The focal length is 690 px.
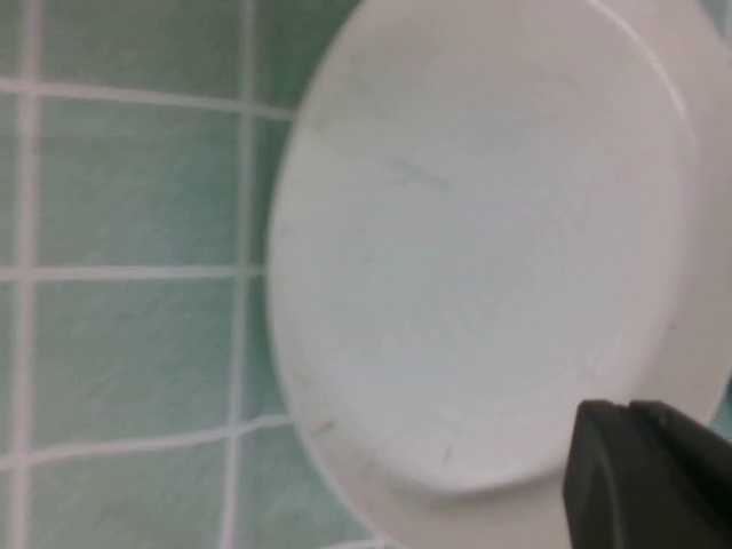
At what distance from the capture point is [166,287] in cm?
18.0

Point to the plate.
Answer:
(480,263)

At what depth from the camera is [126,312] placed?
6.94 inches

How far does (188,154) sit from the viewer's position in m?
0.180

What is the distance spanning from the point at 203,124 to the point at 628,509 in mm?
141

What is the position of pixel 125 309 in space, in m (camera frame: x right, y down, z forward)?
(-0.059, 0.007, 0.176)

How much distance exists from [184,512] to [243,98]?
0.111 metres

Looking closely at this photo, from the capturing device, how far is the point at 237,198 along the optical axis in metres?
0.187

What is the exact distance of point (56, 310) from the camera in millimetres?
169

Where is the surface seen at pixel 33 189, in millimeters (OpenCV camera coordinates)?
(-77, -22, 165)

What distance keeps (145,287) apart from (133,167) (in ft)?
0.100

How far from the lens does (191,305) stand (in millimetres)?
183

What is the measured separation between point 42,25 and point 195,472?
4.60 inches

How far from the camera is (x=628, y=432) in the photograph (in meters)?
0.099

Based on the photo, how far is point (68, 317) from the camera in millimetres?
171
